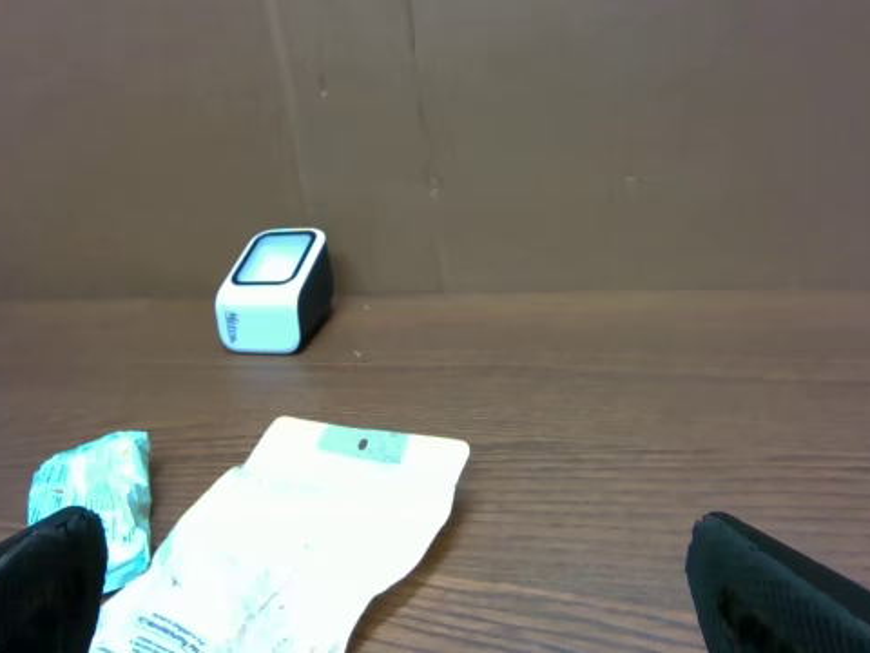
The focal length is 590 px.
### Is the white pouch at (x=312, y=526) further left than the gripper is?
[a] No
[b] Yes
b

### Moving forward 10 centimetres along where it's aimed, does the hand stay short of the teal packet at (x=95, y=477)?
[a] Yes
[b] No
a

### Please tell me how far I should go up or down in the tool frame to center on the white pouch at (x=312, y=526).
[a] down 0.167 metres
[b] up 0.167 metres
a

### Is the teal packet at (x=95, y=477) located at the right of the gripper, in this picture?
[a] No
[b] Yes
a

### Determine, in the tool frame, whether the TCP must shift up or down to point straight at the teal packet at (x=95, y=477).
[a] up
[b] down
b

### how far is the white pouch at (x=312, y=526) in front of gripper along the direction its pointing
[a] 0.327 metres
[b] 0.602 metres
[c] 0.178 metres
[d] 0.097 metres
c

